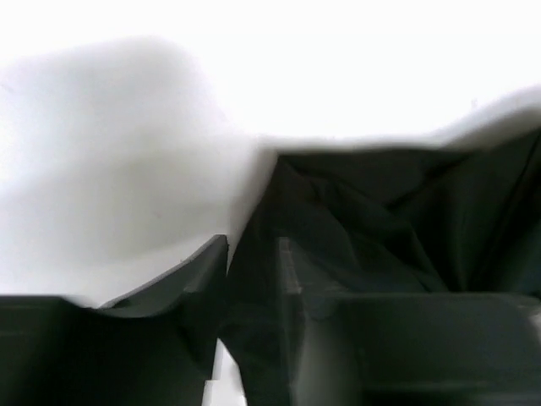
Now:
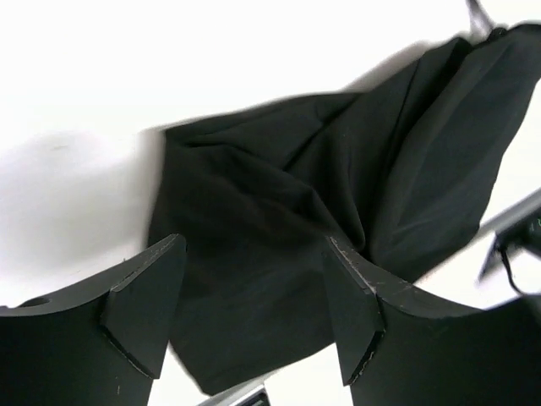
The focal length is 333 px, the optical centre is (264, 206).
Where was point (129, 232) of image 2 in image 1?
hidden
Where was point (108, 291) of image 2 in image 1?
on the gripper
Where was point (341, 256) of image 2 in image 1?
on the gripper
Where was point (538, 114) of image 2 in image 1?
out of view
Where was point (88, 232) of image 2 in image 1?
hidden
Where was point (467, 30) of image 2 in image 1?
out of view
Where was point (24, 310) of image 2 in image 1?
on the gripper
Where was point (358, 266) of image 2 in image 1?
on the gripper
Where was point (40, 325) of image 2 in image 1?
on the gripper
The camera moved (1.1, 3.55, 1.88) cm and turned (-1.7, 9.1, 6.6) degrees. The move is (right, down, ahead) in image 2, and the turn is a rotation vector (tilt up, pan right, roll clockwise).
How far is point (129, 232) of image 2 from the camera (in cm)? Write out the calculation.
Match in image 1: hidden, so can't triangulate
Depth ≈ 19.8 cm
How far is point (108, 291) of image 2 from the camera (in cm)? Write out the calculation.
Match in image 1: it moves with the camera, so can't triangulate
Depth ≈ 8.4 cm
